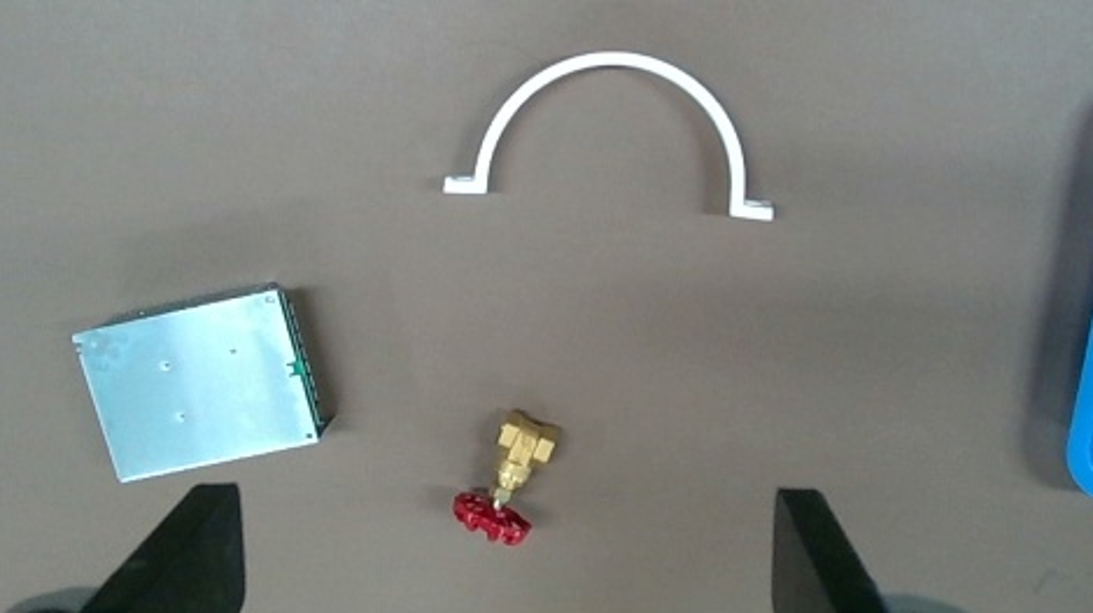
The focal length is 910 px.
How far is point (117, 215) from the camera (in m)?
0.567
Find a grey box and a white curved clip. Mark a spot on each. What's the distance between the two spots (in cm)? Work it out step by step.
Grey box: at (201, 383), depth ≈ 54.7 cm
White curved clip: at (607, 59), depth ≈ 53.2 cm
Difference across the image ≈ 31.3 cm
Depth difference = 54.7 − 53.2 = 1.5 cm
Total distance = √(difference across the image² + depth difference²) = √(31.3² + 1.5²) = 31.3 cm
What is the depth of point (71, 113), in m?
0.557
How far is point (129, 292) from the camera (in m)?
0.574
